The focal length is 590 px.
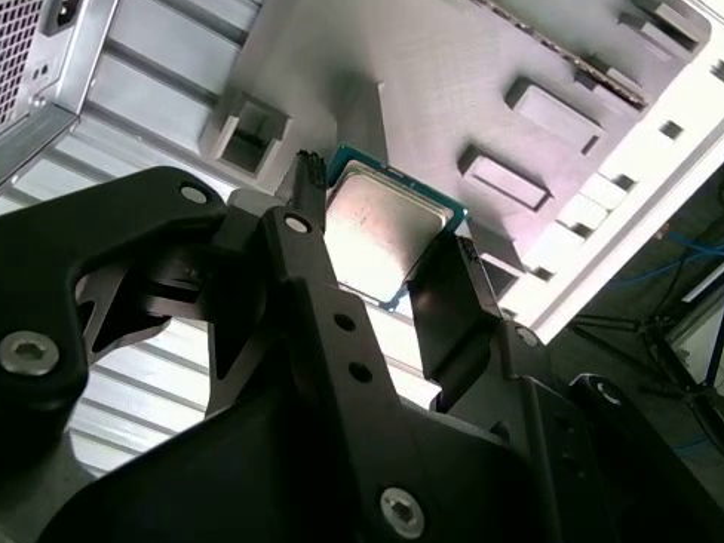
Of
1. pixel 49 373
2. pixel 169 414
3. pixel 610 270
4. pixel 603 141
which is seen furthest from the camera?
pixel 169 414

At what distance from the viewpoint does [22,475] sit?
62 mm

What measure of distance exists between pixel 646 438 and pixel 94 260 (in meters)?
0.099

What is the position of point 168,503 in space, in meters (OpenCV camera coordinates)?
(-0.020, 0.024, 0.059)

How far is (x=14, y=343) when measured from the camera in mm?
64

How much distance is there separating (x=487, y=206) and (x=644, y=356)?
129.1 cm

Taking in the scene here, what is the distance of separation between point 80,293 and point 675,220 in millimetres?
1471

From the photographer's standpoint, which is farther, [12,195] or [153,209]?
[12,195]

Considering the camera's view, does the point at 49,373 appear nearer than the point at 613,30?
Yes

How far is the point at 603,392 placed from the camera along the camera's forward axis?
0.117 meters

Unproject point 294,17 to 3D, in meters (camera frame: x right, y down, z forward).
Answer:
(-0.036, -0.135, 0.308)

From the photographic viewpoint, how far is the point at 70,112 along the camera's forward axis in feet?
1.071

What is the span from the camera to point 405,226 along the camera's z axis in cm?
14.9

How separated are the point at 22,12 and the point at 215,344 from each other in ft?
0.666

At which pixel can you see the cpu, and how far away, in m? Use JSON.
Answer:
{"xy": [389, 238], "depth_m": 0.151}

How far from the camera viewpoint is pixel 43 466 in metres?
0.063

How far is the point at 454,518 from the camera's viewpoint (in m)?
0.073

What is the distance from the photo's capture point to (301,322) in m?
0.085
